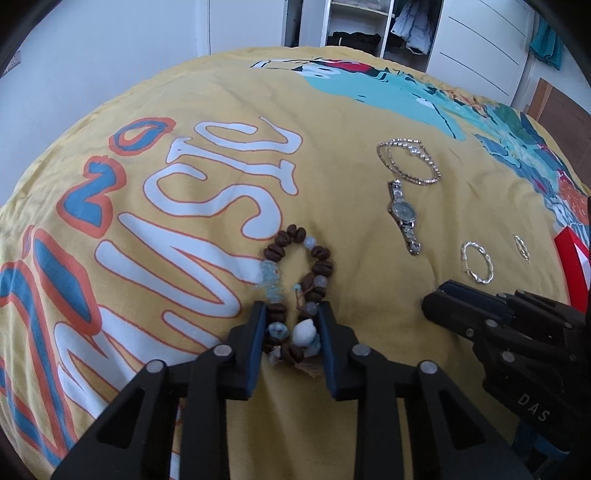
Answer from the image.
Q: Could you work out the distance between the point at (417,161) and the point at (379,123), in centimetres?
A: 7.9 centimetres.
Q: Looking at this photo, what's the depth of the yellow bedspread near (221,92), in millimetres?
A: 254 millimetres.
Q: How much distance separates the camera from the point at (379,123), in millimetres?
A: 238 millimetres.
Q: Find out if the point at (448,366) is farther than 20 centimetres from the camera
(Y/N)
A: N.
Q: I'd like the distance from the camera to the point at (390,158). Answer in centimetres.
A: 19.9 centimetres.
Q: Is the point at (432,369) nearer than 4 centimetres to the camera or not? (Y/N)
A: N.
